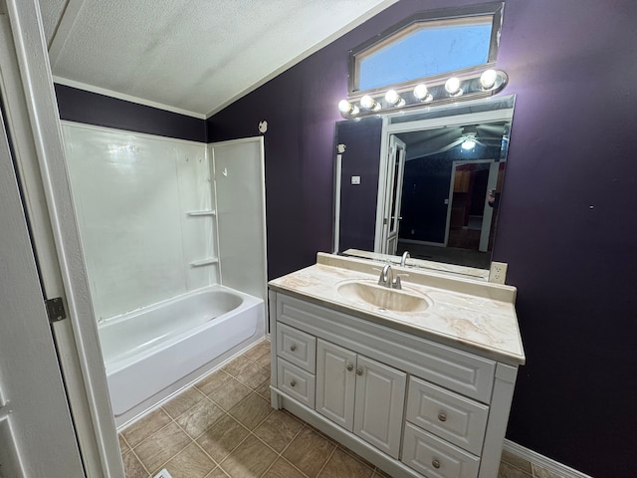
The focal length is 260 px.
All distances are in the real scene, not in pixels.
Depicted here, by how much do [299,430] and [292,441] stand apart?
3.1 inches

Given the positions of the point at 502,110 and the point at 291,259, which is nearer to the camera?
the point at 502,110

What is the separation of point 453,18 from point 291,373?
2114 mm

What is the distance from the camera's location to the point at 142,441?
1.49 meters

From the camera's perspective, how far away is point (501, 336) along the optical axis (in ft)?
3.36

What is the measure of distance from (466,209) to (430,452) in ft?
3.84

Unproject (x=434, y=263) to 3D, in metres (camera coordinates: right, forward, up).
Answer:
(0.70, 1.59, -0.15)

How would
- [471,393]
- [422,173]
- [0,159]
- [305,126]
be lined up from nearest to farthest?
[0,159], [471,393], [422,173], [305,126]

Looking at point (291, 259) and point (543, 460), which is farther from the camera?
point (291, 259)

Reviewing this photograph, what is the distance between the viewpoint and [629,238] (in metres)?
1.08

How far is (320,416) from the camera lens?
1472mm

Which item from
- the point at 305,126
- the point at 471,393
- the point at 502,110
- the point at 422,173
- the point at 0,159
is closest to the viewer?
the point at 0,159

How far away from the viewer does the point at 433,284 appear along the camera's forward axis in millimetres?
1537

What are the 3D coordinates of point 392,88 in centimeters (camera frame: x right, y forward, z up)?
(44, 156, 89)

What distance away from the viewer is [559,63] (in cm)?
113

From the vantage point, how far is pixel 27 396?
0.70m

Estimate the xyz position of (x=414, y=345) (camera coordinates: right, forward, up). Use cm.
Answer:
(40, 110, -44)

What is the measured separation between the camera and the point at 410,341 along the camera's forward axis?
111 cm

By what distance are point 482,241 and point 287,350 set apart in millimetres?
1253

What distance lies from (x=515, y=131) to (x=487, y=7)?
594 millimetres

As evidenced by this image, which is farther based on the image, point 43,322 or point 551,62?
point 551,62

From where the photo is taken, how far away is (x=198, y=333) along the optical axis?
1.93m

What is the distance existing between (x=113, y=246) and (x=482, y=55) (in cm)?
277
